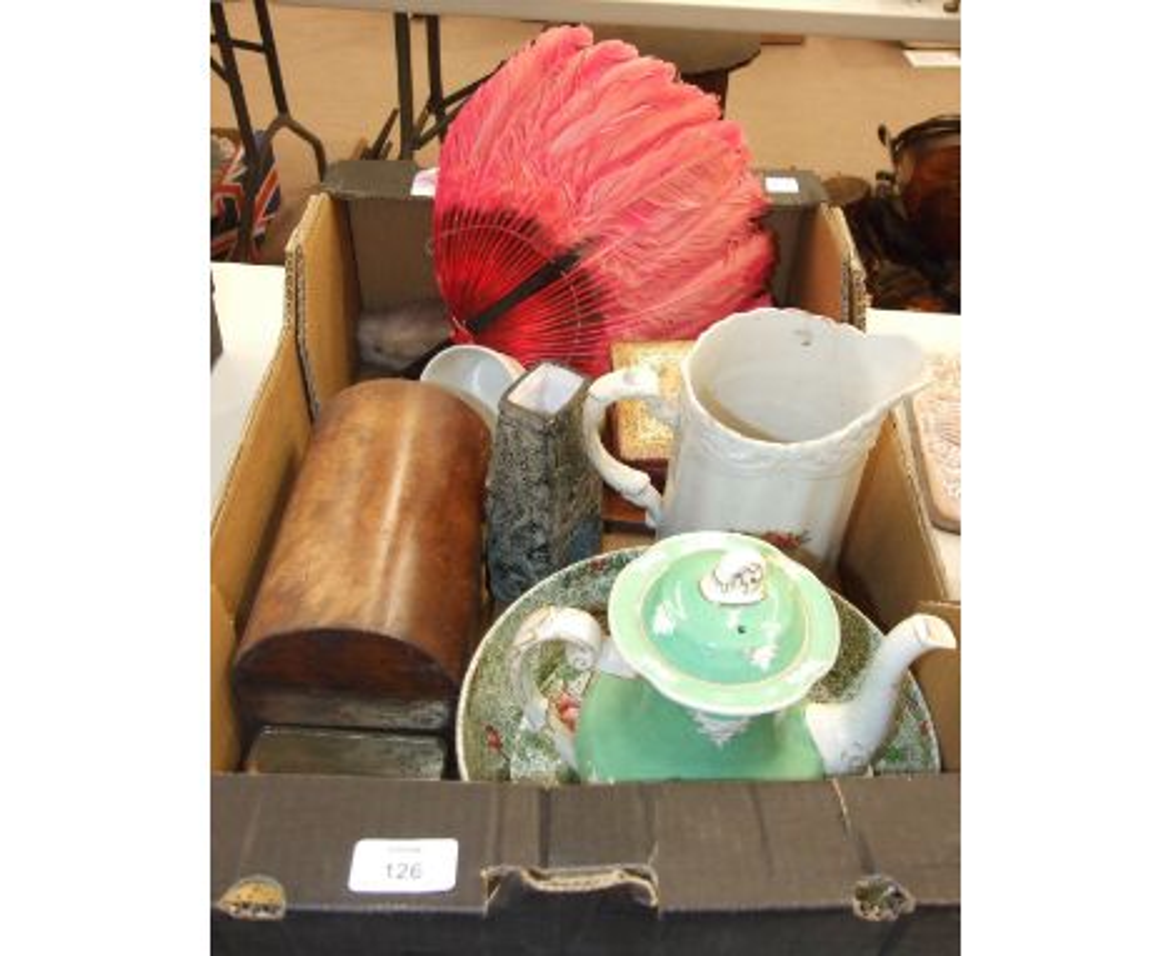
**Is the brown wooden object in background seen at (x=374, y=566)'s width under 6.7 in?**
yep

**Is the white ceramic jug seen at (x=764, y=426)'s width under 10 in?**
yep

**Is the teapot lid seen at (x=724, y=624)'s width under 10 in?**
yep

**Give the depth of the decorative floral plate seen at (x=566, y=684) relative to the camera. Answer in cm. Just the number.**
100.4

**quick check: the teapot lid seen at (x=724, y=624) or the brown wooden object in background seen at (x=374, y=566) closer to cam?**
teapot lid

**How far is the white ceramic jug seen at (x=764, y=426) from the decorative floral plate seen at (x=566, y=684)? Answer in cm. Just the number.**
20.5

